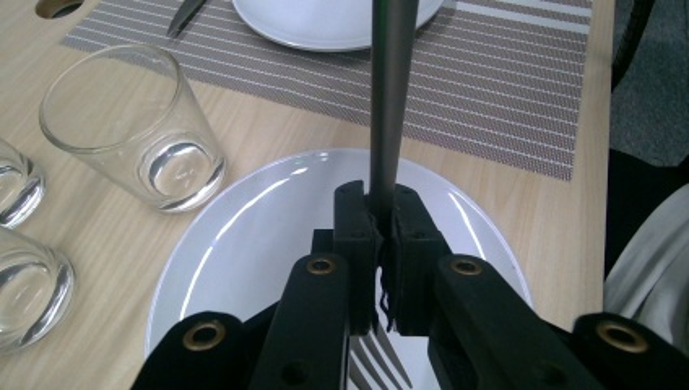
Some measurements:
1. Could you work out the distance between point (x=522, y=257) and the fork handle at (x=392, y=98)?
18.8 centimetres.
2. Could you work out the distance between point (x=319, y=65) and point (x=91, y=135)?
17.4 centimetres.
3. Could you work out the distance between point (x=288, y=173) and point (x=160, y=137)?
7.8 centimetres.
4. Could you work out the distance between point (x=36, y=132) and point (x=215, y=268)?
20.9 centimetres.
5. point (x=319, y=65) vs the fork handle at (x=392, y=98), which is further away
Point (x=319, y=65).
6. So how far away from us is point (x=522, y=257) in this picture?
21.7 centimetres.
